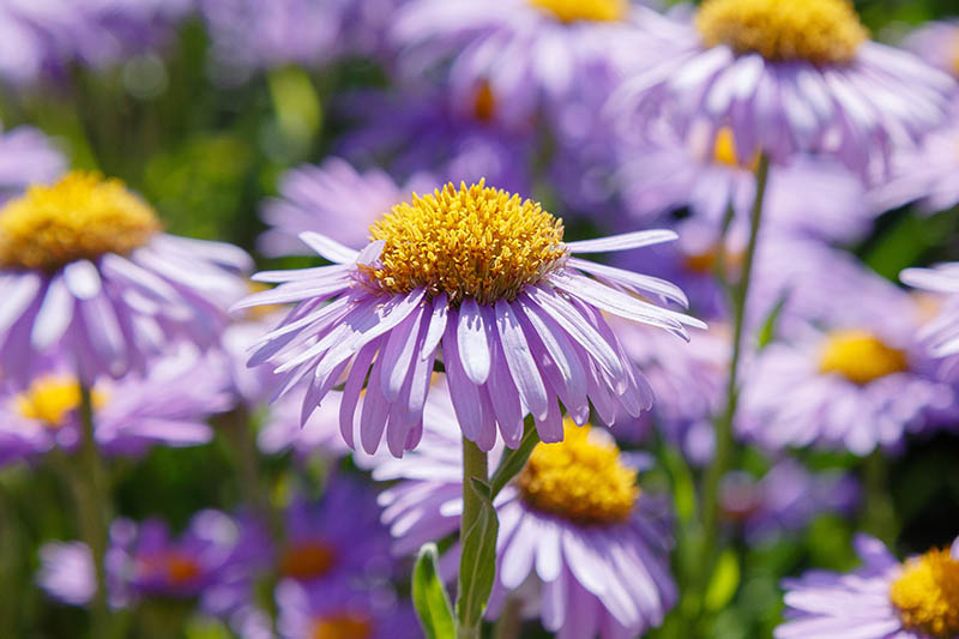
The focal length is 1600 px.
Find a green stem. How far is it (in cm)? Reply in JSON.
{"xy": [733, 380], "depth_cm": 19.3}
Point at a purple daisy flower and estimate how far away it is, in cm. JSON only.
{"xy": [464, 315], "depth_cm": 14.1}
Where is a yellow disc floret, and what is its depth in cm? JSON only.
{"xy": [466, 243], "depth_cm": 14.6}
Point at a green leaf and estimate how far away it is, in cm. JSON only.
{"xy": [477, 559], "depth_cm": 14.1}
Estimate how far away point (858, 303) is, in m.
0.244
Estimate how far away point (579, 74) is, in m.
0.249
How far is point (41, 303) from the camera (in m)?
0.184
